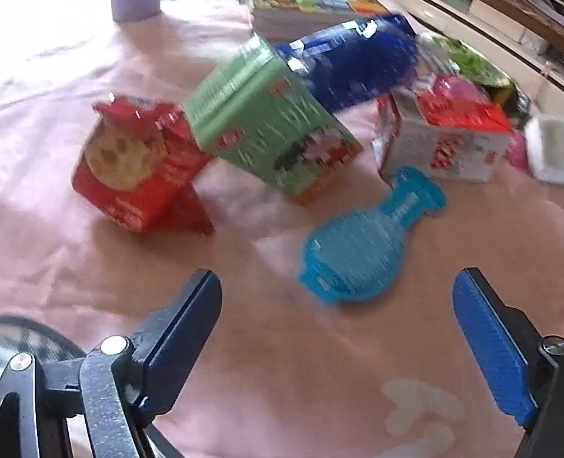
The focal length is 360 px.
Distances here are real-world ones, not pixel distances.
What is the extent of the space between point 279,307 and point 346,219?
5.7cm

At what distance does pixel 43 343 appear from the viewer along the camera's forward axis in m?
0.14

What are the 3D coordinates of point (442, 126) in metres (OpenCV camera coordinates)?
(0.093, -0.059, 0.191)

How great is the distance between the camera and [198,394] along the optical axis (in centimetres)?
13.7

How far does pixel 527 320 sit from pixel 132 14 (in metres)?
0.43

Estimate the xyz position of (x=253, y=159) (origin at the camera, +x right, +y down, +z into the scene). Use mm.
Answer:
(-13, -31, 161)

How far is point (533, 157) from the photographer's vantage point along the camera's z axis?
0.22m

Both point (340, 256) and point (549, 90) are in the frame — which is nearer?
point (340, 256)

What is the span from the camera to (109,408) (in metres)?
0.06

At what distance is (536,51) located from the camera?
2.857ft

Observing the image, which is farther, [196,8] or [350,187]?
[196,8]

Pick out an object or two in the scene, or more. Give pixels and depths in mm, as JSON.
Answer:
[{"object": "pink cloth", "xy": [293, 379], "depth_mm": 145}, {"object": "blue plastic blister pack", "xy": [369, 244], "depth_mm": 174}, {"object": "green carton", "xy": [263, 126], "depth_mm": 148}, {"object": "red snack box", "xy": [140, 167], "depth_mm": 171}, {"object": "crumpled blue wrapper", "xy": [351, 67], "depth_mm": 180}]

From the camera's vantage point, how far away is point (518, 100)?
0.26m

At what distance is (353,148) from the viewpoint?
187 millimetres

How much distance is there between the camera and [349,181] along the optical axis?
0.21m

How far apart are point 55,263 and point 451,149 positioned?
0.24 meters

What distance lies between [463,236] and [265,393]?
0.462ft

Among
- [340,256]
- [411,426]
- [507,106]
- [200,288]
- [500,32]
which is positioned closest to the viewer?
[200,288]
